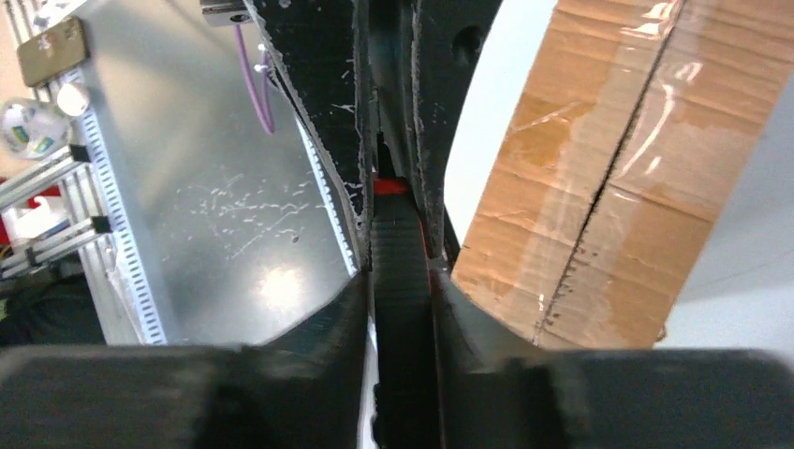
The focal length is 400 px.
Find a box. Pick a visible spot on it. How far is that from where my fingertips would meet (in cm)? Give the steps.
Where the fingertips would meet: at (398, 273), depth ≈ 14.9 cm
Box: at (657, 79), depth ≈ 23.4 cm
Ahead = object depth − fingertip depth = 23.4 − 14.9 = 8.5 cm
Right of the fingertips ≈ 15.2 cm
Down from the fingertips ≈ -10.3 cm
Straight-line distance = √(ahead² + right² + down²) = √(8.5² + 15.2² + (-10.3)²) = 20.2 cm
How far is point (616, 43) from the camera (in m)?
0.240
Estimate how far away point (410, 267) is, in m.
0.116
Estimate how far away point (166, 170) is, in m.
0.610
